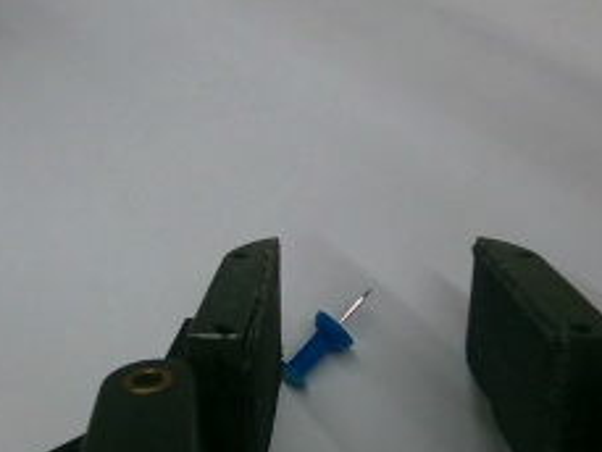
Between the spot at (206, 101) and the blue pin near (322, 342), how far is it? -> 8 centimetres
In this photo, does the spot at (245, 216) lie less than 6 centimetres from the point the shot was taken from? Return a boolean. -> False
